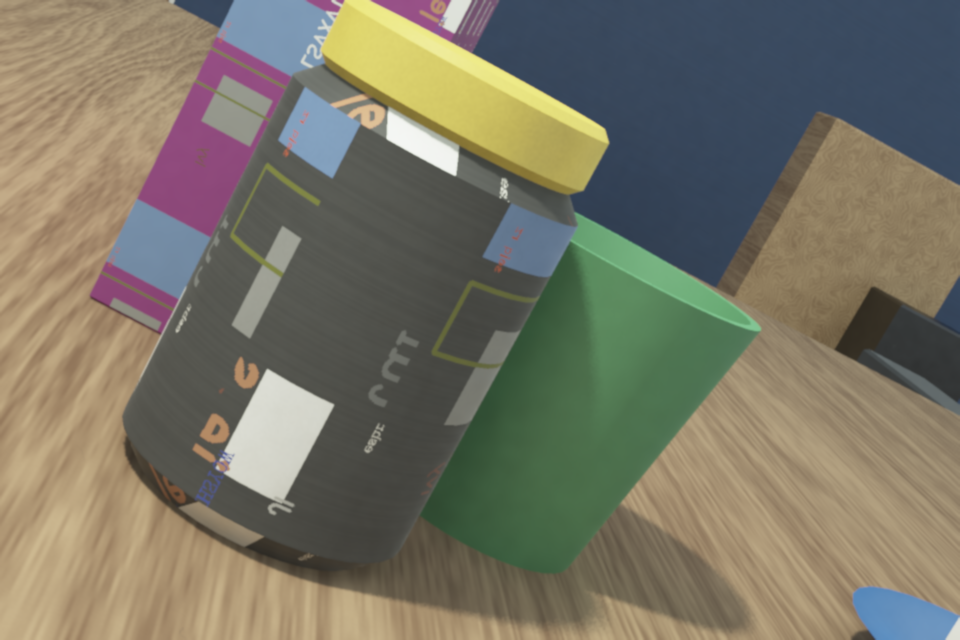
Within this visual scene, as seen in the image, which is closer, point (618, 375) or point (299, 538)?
point (299, 538)

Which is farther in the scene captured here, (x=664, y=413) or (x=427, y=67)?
(x=664, y=413)

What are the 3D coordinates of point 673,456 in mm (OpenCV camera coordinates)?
(77, 54, 605)

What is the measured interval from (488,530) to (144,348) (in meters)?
0.101

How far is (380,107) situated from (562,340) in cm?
9.0

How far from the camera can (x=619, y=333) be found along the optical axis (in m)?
0.356

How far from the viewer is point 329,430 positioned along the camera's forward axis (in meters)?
0.296

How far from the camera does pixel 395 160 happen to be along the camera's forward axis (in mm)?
286

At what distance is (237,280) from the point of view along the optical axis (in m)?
0.299

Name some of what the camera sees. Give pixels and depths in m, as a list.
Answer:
- jar (359, 294): 0.290 m

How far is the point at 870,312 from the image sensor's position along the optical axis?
2.490 m

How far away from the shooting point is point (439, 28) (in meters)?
0.393

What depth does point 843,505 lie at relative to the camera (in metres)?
0.697

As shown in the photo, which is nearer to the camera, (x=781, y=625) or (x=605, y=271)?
(x=605, y=271)

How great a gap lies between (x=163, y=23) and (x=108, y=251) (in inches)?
28.28

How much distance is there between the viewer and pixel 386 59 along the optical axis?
0.948 ft

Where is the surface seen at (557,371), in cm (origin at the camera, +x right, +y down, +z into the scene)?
(1.8, 1.2, 36.0)

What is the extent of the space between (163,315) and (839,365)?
101.0 cm
